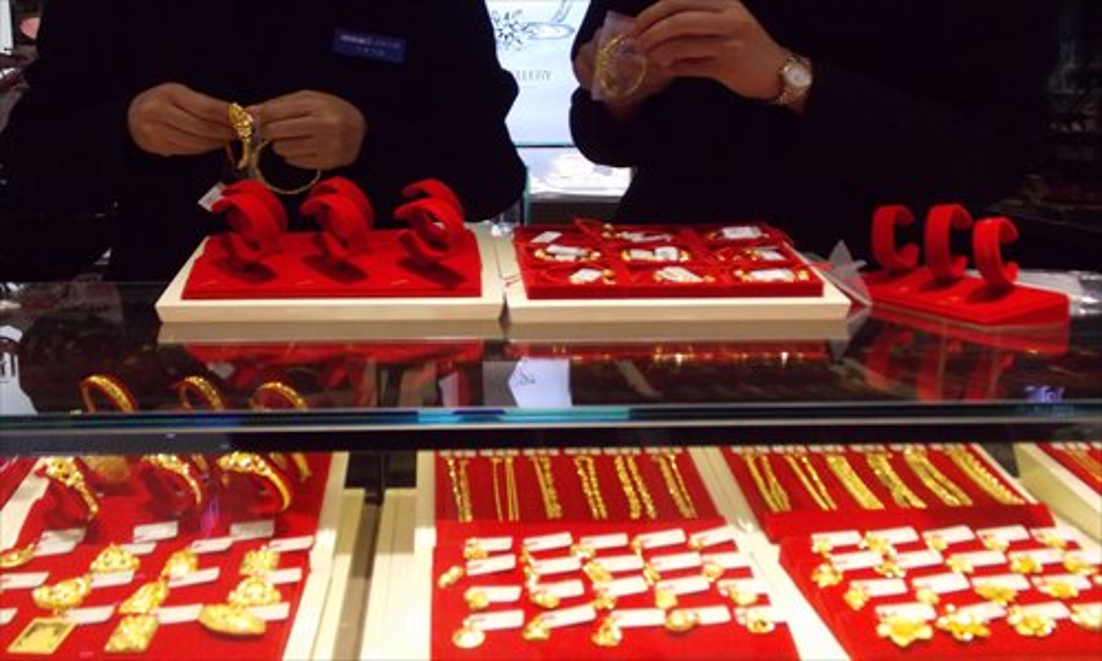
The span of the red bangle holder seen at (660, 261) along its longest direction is 0.204 m.
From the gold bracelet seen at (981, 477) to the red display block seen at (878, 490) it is 0.079 m.
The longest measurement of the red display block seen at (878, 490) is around 0.235 m.
